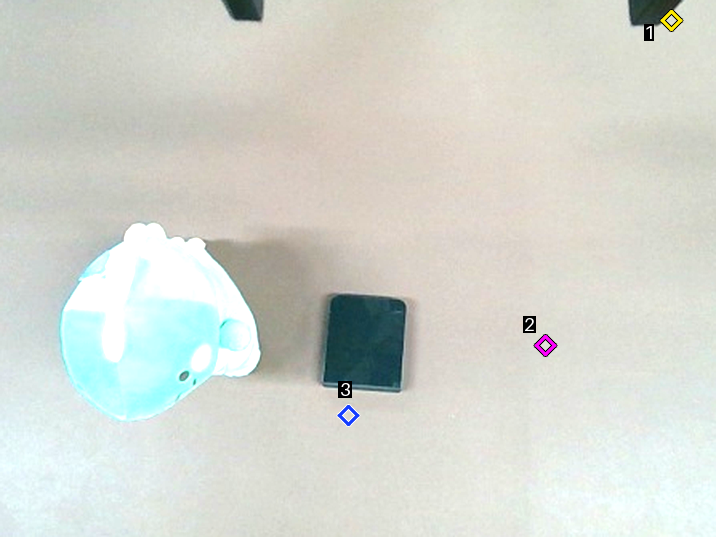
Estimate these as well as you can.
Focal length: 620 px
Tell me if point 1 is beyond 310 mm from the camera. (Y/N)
Y
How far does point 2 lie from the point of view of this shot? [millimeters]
approximately 578 mm
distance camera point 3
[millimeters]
approximately 571 mm
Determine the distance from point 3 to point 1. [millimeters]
approximately 546 mm
